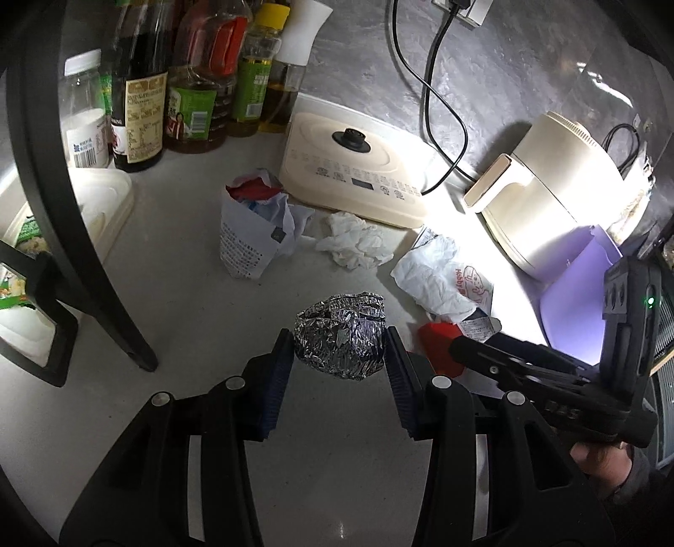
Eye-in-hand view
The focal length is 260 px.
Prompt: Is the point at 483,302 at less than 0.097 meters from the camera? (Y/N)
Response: N

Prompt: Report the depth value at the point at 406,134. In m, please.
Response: 0.400 meters

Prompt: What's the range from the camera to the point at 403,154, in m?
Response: 0.421 meters

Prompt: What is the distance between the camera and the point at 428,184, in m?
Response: 0.401 meters

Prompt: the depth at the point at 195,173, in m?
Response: 0.222 meters

